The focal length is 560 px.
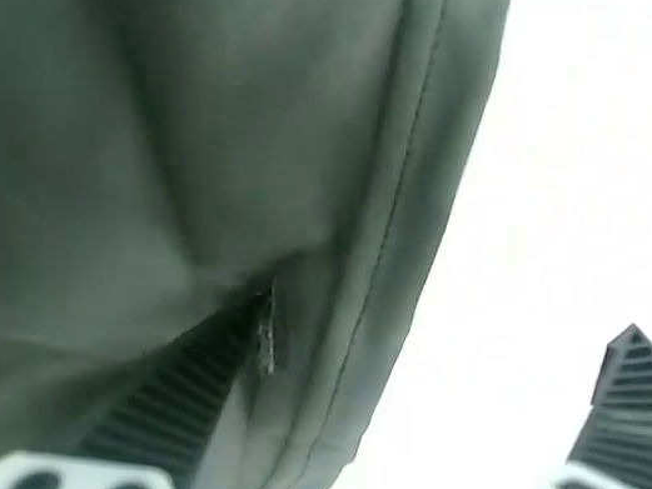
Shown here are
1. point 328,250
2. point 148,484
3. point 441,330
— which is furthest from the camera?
point 441,330

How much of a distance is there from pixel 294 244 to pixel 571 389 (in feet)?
0.33

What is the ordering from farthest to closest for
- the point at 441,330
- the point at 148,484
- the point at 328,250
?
1. the point at 441,330
2. the point at 328,250
3. the point at 148,484

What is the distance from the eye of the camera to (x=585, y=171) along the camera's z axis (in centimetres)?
14.3

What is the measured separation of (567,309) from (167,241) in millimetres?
110

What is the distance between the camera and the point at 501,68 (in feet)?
0.44

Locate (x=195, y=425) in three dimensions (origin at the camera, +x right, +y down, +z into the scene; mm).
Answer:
(-20, 28, 89)

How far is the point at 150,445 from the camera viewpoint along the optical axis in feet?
0.28

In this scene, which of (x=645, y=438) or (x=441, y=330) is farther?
(x=441, y=330)

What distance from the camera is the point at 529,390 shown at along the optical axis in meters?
0.17

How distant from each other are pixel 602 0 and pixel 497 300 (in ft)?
0.26

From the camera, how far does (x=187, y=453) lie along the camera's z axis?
0.276ft

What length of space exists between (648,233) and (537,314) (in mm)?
36

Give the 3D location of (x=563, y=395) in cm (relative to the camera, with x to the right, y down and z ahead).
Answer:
(7.1, 4.5, 17.2)

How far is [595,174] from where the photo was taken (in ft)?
0.47

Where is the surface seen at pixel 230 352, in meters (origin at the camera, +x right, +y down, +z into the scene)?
(-0.018, 0.020, 0.106)

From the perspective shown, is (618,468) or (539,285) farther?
(539,285)

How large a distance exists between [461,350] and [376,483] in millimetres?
58

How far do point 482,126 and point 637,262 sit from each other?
0.06 m

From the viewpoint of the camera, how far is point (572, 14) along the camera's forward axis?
12.8 centimetres

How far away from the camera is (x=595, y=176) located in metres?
0.14

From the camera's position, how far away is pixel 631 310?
0.16 metres

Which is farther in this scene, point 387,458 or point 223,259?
point 387,458
